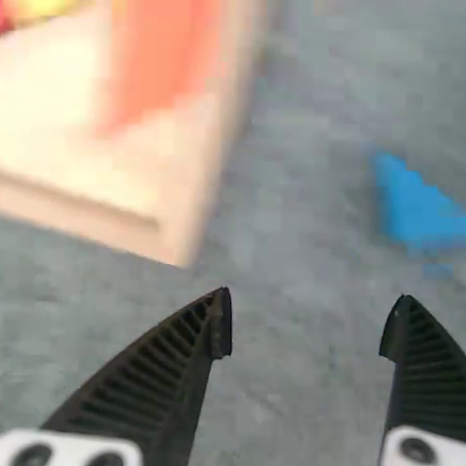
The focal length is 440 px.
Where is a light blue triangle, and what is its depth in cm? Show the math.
Pixel: (422, 218)
Opposite edges: (394, 240), (435, 187)
Size in pixels = √((435 - 394)² + (240 - 187)²) = 67 px
Physical size ≈ 2.3 cm
Depth = focal length × physical size / size in pixels = 440 × 2.3 / 67 = 15.1 cm
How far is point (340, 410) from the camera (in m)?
0.197
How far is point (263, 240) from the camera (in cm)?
16.6
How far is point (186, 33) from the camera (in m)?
0.132
